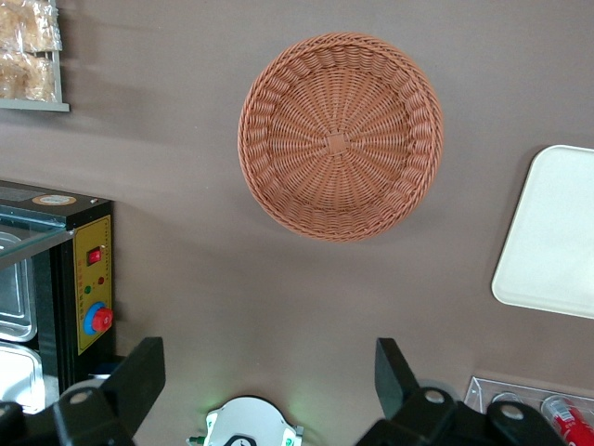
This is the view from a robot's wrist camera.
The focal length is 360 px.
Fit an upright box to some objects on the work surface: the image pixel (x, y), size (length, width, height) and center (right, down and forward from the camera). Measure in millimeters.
1. round wicker basket: [341, 135], [282, 281, 59], [61, -120, 543] mm

